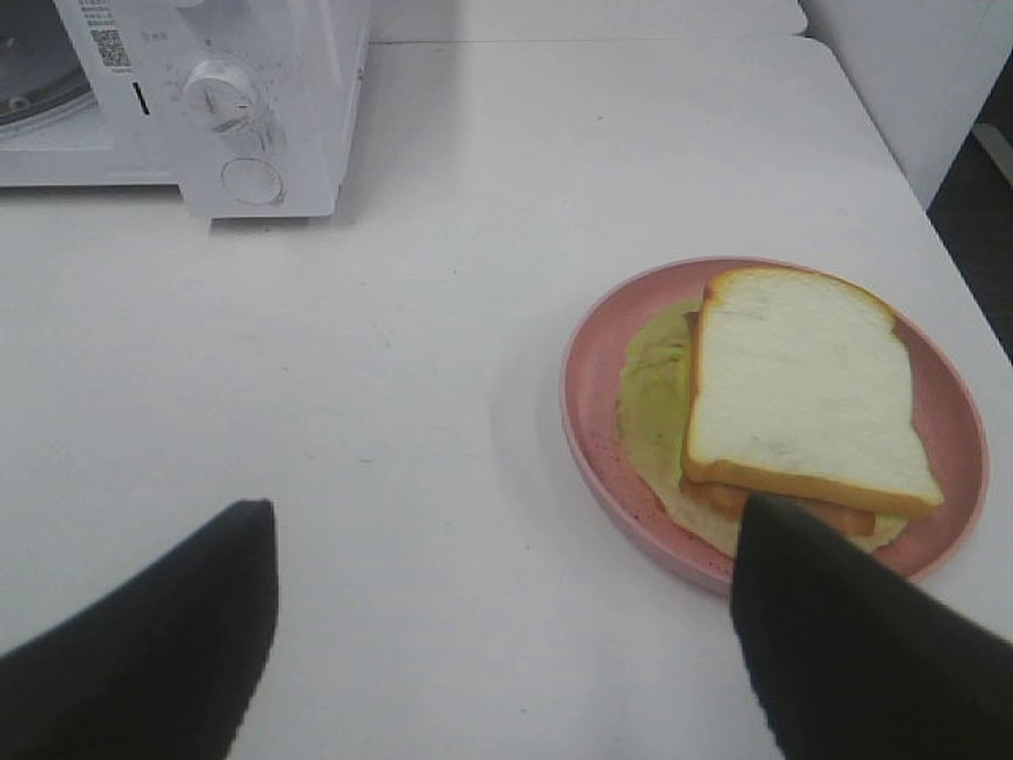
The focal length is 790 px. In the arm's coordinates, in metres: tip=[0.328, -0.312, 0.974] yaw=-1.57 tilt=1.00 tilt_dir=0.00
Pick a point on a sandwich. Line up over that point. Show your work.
Sandwich: pixel (800, 388)
Spot straight below the gripper: below the picture
Offset right in the picture ≈ 0.149 m
Offset up in the picture ≈ 0.165 m
Picture right, in the arm's axes = (cos(yaw), sin(yaw)) = (cos(-1.57), sin(-1.57)) = (0.001, -1.000)
Picture up, in the arm's axes = (-sin(yaw), cos(yaw)) = (1.000, 0.001)
Move = offset right · picture right + offset up · picture up = 0.149 · (0.001, -1.000) + 0.165 · (1.000, 0.001) = (0.165, -0.149) m
Goal = tip + move = (0.328, -0.312) + (0.165, -0.149) = (0.493, -0.461) m
Distance to move = √(0.165² + (-0.149)²) = 0.222 m
Lined up to begin with (within 0.02 m)? 0.222 ≥ 0.02, so no
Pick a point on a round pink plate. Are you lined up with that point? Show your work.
Round pink plate: pixel (594, 398)
Spot straight below the gripper: below the picture
Offset right in the picture ≈ 0.057 m
Offset up in the picture ≈ 0.190 m
Picture right, in the arm's axes = (cos(yaw), sin(yaw)) = (cos(-1.57), sin(-1.57)) = (0.001, -1.000)
Picture up, in the arm's axes = (-sin(yaw), cos(yaw)) = (1.000, 0.001)
Move = offset right · picture right + offset up · picture up = 0.057 · (0.001, -1.000) + 0.190 · (1.000, 0.001) = (0.190, -0.057) m
Goal = tip + move = (0.328, -0.312) + (0.190, -0.057) = (0.518, -0.369) m
Distance to move = √(0.190² + (-0.057)²) = 0.198 m
Lined up (within 0.02 m)? 0.198 ≥ 0.02, so no
